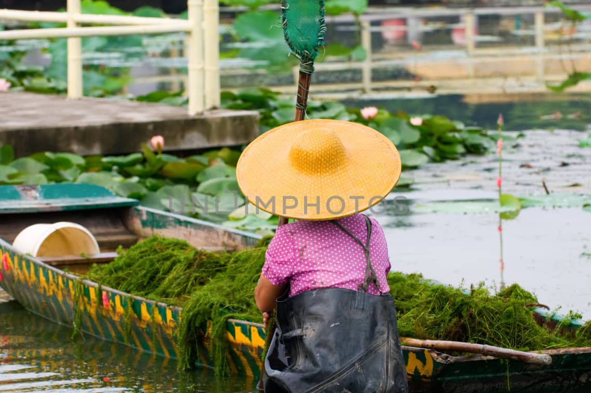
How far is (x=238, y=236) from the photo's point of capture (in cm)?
1280

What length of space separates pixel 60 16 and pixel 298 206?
36.9 ft

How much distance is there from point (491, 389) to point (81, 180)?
809 centimetres

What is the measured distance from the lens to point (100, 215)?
48.8 ft

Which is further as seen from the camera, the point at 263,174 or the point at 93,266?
the point at 93,266

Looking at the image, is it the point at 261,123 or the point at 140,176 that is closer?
the point at 140,176

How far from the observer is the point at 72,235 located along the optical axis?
13.5m

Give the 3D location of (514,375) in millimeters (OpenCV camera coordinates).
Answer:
(730, 595, 9064)

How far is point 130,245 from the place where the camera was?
564 inches

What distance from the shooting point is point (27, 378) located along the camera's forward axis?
1058 centimetres

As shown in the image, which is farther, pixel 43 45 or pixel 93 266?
pixel 43 45

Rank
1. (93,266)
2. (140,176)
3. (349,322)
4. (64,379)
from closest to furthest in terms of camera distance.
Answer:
1. (349,322)
2. (64,379)
3. (93,266)
4. (140,176)

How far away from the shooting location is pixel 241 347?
33.4 feet

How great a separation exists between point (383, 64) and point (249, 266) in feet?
68.6

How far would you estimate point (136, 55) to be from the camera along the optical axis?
117 ft

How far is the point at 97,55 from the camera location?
3550 cm

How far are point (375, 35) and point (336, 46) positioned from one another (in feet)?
22.7

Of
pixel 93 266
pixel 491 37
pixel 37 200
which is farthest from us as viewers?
pixel 491 37

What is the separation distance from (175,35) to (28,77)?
1473 cm

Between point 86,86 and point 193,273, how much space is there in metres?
16.0

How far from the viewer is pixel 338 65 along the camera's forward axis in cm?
3226

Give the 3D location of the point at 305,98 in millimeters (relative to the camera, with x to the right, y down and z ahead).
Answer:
(33, -329, 9181)

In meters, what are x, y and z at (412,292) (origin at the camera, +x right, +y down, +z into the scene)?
(0.45, 0.37, 10.41)
